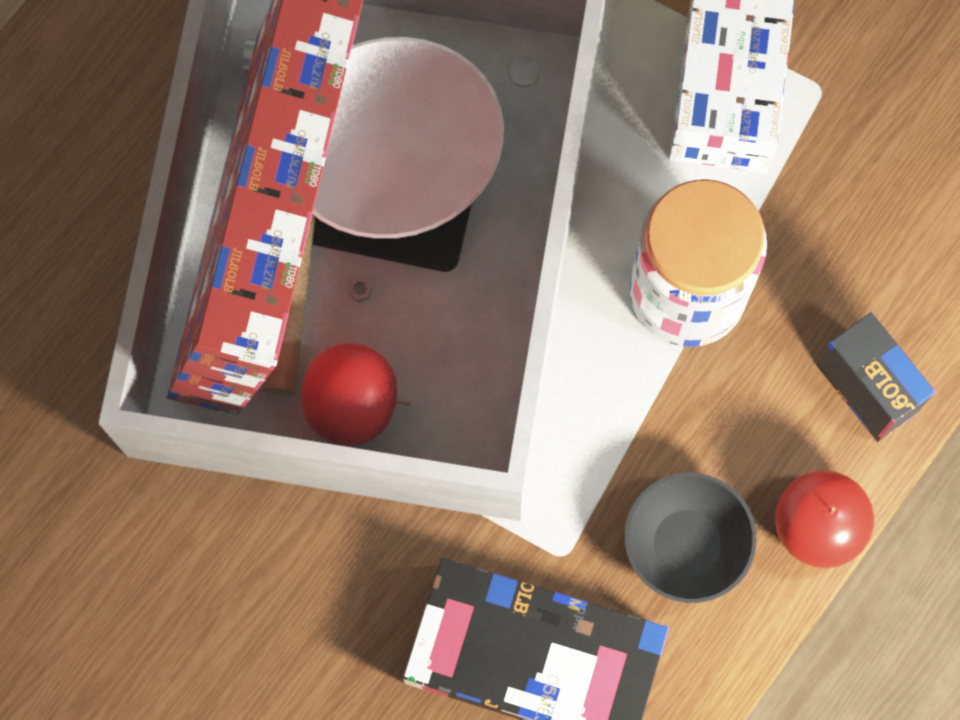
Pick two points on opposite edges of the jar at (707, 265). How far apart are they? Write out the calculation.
Physical size ≈ 8.6 cm
Edge pixels: (638, 243), (754, 281)
Apparent size = √((754 - 638)² + (281 - 243)²) = 122 px
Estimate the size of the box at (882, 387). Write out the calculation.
Physical size ≈ 7.8 cm
Edge pixels: (841, 334), (908, 419)
Apparent size = √((908 - 841)² + (419 - 334)²) = 108 px
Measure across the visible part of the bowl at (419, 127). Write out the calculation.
Physical size ≈ 15.9 cm
Edge pixels: (393, 237), (439, 44)
Apparent size = √((439 - 393)² + (237 - 44)²) = 198 px
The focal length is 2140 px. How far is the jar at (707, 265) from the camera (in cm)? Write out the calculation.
Depth = focal length × physical size / apparent size = 2140 × 8.6 / 122 = 150.9 cm
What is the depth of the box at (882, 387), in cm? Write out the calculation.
Depth = focal length × physical size / apparent size = 2140 × 7.8 / 108 = 154.6 cm
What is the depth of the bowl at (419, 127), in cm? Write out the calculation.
Depth = focal length × physical size / apparent size = 2140 × 15.9 / 198 = 171.8 cm
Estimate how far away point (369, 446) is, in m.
1.61
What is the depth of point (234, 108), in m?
1.67
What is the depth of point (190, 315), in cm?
151.6
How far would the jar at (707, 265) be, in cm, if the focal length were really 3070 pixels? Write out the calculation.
Depth = focal length × physical size / apparent size = 3070 × 8.6 / 122 = 216.4 cm
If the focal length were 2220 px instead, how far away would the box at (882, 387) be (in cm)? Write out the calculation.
Depth = focal length × physical size / apparent size = 2220 × 7.8 / 108 = 160.3 cm
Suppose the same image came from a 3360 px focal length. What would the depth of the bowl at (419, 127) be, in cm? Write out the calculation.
Depth = focal length × physical size / apparent size = 3360 × 15.9 / 198 = 269.8 cm
